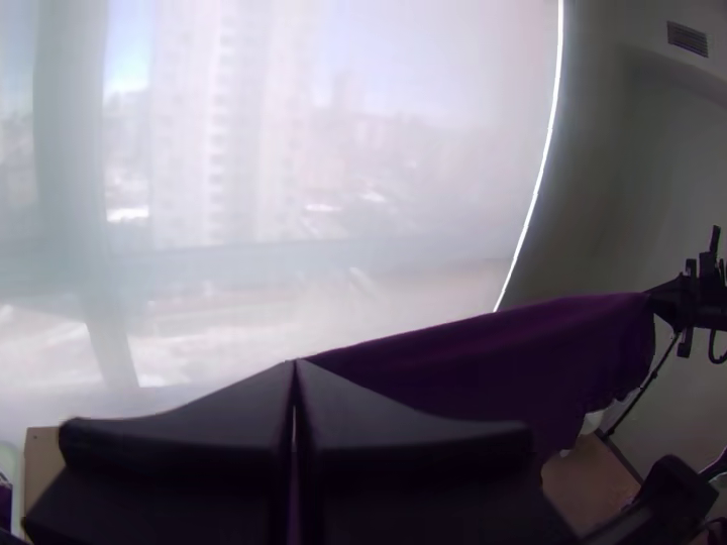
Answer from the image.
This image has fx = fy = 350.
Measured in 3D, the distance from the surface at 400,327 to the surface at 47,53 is 1134 millimetres.
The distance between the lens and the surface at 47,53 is 309 millimetres.
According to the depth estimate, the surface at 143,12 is 376 millimetres from the camera.
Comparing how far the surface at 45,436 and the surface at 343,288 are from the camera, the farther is the surface at 343,288.
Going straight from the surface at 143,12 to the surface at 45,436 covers 794 millimetres.
